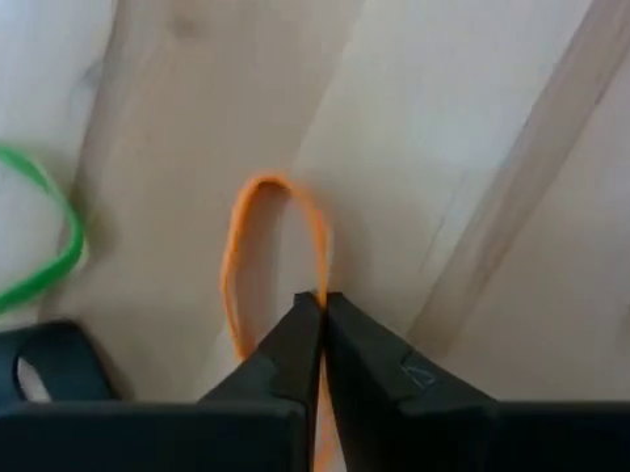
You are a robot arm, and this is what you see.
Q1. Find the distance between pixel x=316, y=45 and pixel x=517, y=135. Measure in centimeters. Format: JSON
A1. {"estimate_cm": 4.8}

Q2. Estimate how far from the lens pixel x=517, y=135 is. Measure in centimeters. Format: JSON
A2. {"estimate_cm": 9.7}

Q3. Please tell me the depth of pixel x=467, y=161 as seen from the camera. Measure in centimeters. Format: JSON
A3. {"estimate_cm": 9.8}

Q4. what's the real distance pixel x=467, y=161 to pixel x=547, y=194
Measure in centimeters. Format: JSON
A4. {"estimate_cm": 2.0}

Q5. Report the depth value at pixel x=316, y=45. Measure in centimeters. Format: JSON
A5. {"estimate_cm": 9.3}

